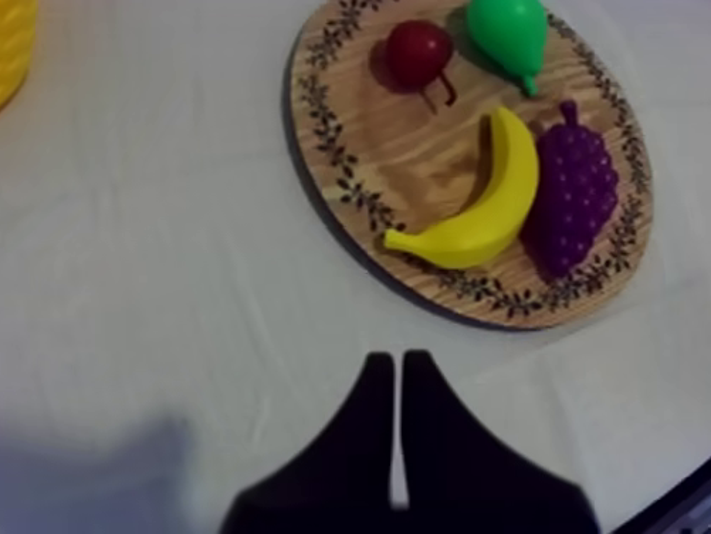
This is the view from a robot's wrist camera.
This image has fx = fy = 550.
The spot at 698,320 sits 0.436 m from the camera.
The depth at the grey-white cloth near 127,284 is 0.314 m.
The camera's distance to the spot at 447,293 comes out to 0.357 m.
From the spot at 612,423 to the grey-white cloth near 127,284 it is 0.361 m.
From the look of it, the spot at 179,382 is 0.307 m from the camera.
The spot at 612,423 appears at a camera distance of 0.379 m.
